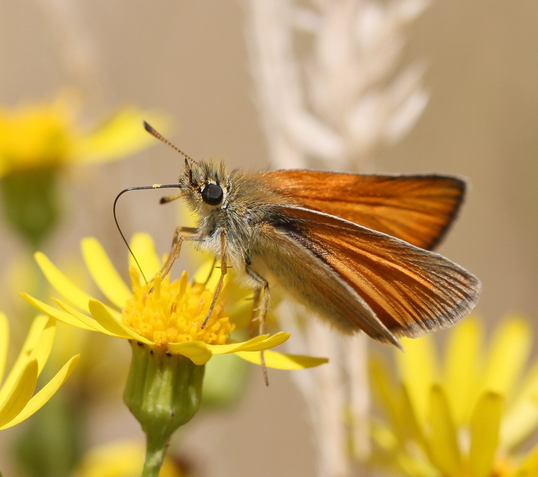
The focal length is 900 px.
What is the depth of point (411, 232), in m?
0.060
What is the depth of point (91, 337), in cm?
7.9
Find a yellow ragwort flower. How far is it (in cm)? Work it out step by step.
Position in the image: (158, 309)
Endpoints: (37, 259), (317, 365)
Apparent span = √((317 - 37)² + (365 - 259)²) = 299 px
Physical span ≈ 1.6 cm
Depth = focal length · physical span / apparent span = 900 · 1.6 / 299 = 4.8 cm
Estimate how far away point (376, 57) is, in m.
0.059
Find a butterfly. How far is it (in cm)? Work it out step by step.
Position in the image: (332, 244)
Endpoints: (163, 198), (480, 286)
Apparent span = √((480 - 163)² + (286 - 198)²) = 329 px
Physical span ≈ 2.0 cm
Depth = focal length · physical span / apparent span = 900 · 2.0 / 329 = 5.5 cm
